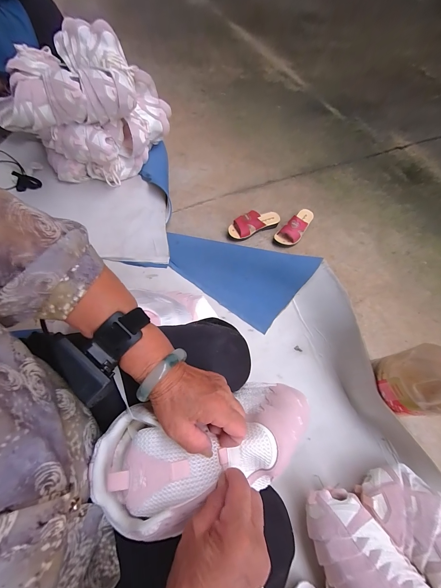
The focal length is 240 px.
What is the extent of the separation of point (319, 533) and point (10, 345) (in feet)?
2.211

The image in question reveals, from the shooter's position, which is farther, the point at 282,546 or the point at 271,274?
the point at 271,274

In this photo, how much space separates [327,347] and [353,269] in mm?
350

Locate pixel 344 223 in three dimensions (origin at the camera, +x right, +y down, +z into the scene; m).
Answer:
(0.515, -0.293, 1.016)

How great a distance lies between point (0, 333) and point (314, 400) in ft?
2.442

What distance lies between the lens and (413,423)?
70.4 centimetres

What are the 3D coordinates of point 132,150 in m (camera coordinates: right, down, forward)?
(-0.349, -0.564, 0.952)

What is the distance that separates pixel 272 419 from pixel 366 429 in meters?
0.564

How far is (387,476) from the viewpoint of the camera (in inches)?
22.75

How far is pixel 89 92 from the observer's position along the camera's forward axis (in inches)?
31.00

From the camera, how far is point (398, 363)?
0.574m

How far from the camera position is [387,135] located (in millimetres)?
1340

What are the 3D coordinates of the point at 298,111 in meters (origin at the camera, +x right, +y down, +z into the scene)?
(0.450, -1.062, 1.416)

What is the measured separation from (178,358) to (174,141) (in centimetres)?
126.3

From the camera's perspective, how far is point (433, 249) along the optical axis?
1003mm

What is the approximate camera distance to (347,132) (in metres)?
1.328

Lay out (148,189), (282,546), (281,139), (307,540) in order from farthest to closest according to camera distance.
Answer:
(281,139), (148,189), (307,540), (282,546)

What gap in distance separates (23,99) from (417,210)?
61.22 inches

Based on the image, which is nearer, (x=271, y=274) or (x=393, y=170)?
(x=271, y=274)

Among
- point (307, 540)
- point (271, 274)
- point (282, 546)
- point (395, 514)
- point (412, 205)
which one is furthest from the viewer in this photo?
point (412, 205)

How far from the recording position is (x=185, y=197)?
1.056 metres

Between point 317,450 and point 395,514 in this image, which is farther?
point 317,450

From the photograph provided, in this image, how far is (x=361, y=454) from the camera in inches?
25.54
